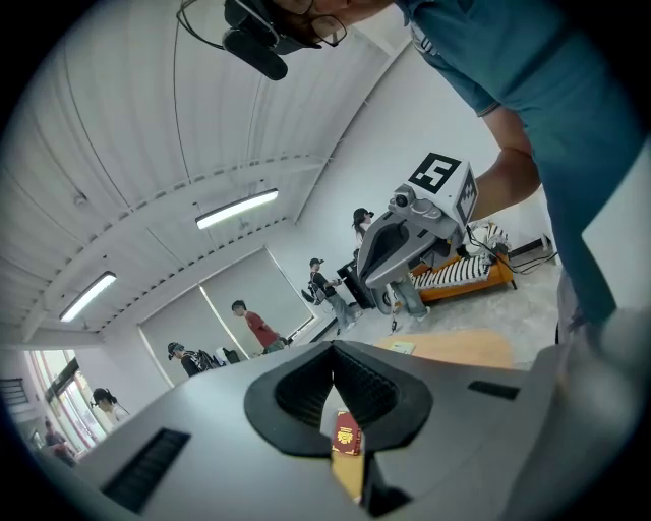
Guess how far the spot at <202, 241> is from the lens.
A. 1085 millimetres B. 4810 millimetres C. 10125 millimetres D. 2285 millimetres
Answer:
D
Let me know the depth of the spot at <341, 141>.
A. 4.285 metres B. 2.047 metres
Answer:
B
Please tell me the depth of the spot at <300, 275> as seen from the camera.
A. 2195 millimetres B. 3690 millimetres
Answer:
B
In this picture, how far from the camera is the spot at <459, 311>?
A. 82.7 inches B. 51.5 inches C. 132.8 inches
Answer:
B
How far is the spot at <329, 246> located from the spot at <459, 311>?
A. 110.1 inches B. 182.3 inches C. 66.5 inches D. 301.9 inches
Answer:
A
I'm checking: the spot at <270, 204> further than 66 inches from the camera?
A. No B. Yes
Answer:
B
